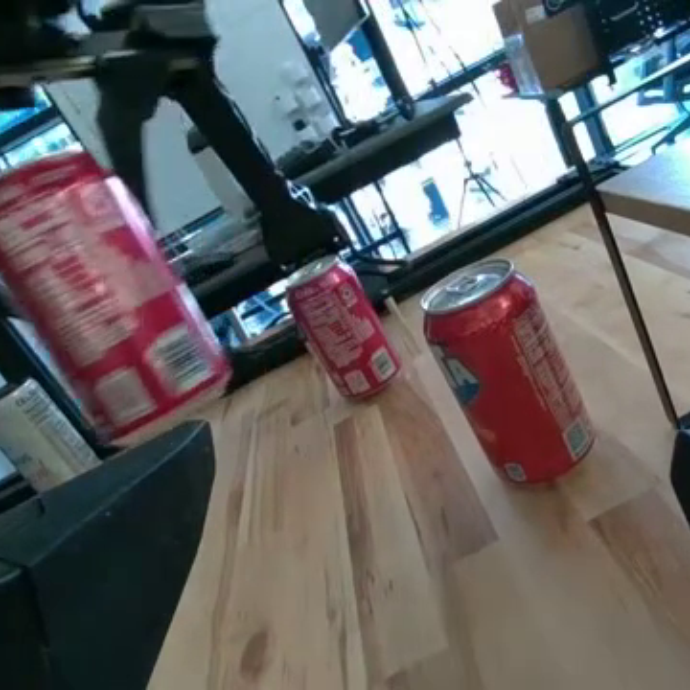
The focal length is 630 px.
**To switch this shot from landscape to portrait, suppose you rotate it a quarter turn to the left, counterclockwise. Would the red Coca-Cola can at (487, 326) then sit below or above the red cola can at (66, 232)?**
above

**To centre the red cola can at (66, 232) by trimming the frame, which side should I trim, right or left?**
right

